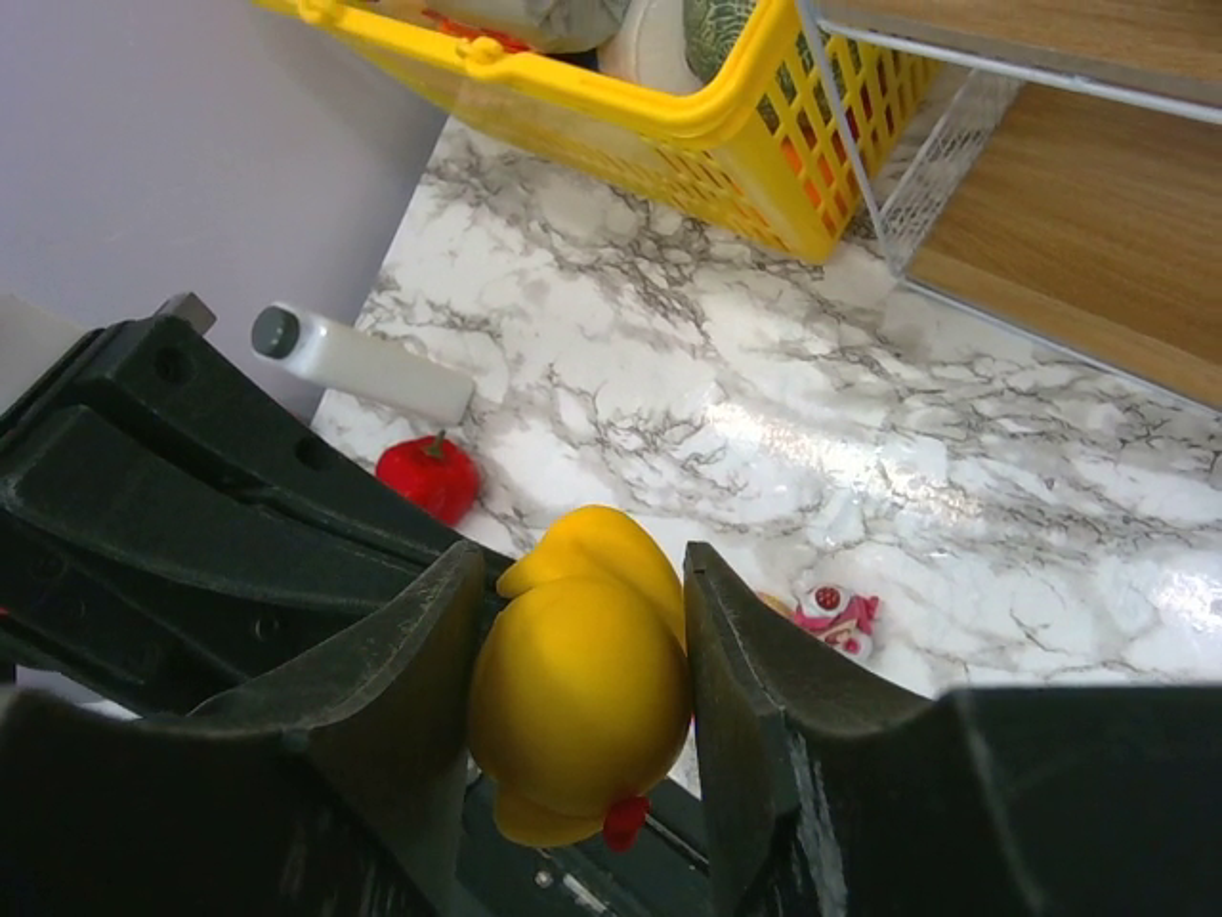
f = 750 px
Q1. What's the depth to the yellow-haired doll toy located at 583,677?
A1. 4.5 in

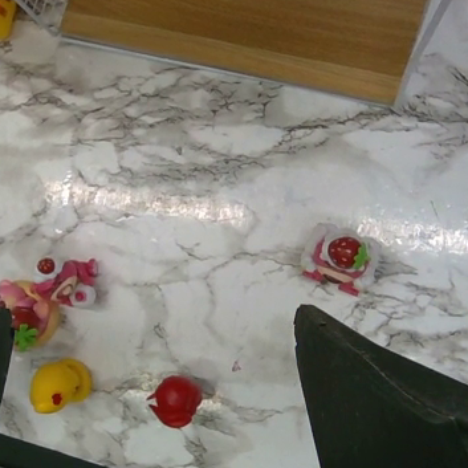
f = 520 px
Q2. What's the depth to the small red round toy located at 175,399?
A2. 14.9 in

